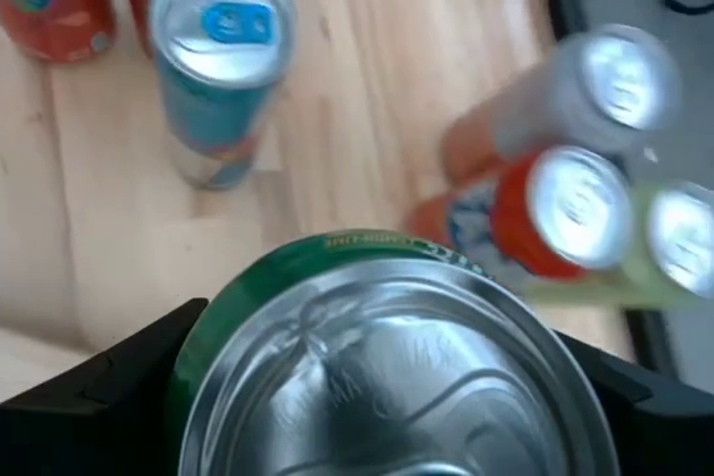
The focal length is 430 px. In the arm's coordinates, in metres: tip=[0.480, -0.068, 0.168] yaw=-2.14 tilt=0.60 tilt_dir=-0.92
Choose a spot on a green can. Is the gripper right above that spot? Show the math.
Green can: pixel (392, 370)
Where the gripper would land: (344, 314)
Offset right in the picture ≈ -0.012 m (measured in the arm's xy plane; from this camera angle, the point appears right of the landing spot)
Offset up in the picture ≈ -0.010 m
Picture right, in the arm's axes = (cos(yaw), sin(yaw)) = (cos(-2.14), sin(-2.14)) = (-0.539, -0.842)
Picture up, in the arm's axes = (-sin(yaw), cos(yaw)) = (0.842, -0.539)
Move = offset right × picture right + offset up × picture up = -0.012 × (-0.539, -0.842) + (-0.010) × (0.842, -0.539) = (-0.002, 0.015) m
New position = tip + move = (0.480, -0.068) + (-0.002, 0.015) = (0.478, -0.053) m
Length of the move = √((-0.002)² + 0.015²) = 0.015 m
Lined up (within 0.02 m)? 0.015 < 0.02, so yes
